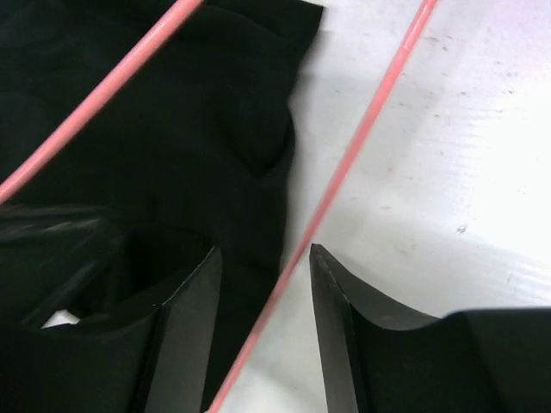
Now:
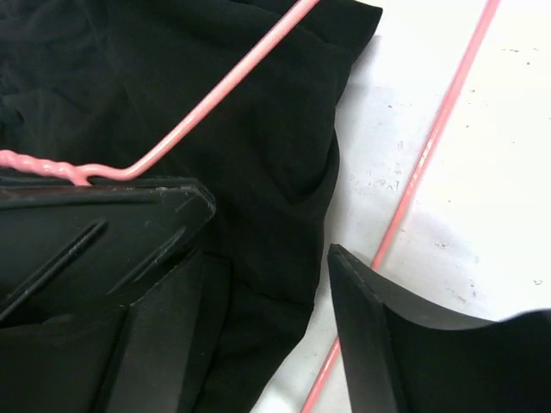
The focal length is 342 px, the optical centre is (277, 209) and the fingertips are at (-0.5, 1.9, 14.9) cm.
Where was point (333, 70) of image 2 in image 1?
[286, 60]
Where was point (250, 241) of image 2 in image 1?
[221, 212]
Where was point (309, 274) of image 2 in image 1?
[274, 240]
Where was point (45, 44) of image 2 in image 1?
[19, 49]
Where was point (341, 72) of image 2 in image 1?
[293, 62]
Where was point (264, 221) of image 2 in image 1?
[232, 193]
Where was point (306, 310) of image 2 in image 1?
[273, 274]
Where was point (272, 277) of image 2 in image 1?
[242, 244]
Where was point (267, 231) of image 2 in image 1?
[235, 201]
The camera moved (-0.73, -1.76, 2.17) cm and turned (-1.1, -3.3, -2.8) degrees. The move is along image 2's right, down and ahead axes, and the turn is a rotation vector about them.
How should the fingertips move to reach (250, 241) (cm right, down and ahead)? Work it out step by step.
In image 1: (221, 212)
Lens distortion: small
With the camera's turn undone = (221, 212) rotated by (1.1, 3.3, 2.8) degrees = (241, 203)
Disparity in y = 203 - 241 = -38 px
Pixels from centre = 203 - 209 = -6 px
Depth = (focal length * move down - pixels from centre * move ahead) / disparity = (342 * (-1.76) - (-6) * 2.17) / (-38) = (-601.92 - (-13.02)) / (-38) = -588.9 / (-38) = 15.5 cm
Right of the camera = (x - centre x) * depth / focal length = (250 - 277) * 15.5 / 342 = -1.2 cm
Down from the camera = (y - centre y) * depth / focal length = (241 - 209) * 15.5 / 342 = 1.5 cm
Offset = (right, down, depth) - fingertips = (-1.2, 1.5, 15.5) - (-0.5, 1.9, 14.9) = (-0.7, -0.4, 0.6) cm
Would closing now pinch that exact spot? maybe
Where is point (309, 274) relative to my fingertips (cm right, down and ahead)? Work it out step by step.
In image 1: (274, 240)
Lens distortion: small
With the camera's turn undone = (274, 240) rotated by (1.1, 3.3, 2.8) degrees = (292, 234)
Disparity in y = 234 - 274 = -40 px
Pixels from centre = 234 - 209 = 25 px
Depth = (focal length * move down - pixels from centre * move ahead) / disparity = (342 * (-1.76) - 25 * 2.17) / (-40) = (-601.92 - 54.25) / (-40) = -656.17 / (-40) = 16.4 cm
Right of the camera = (x - centre x) * depth / focal length = (309 - 277) * 16.4 / 342 = 1.5 cm
Down from the camera = (y - centre y) * depth / focal length = (274 - 209) * 16.4 / 342 = 3.1 cm
Offset = (right, down, depth) - fingertips = (1.5, 3.1, 16.4) - (-0.5, 1.9, 14.9) = (2.0, 1.2, 1.5) cm
Would closing now pinch that exact spot? no
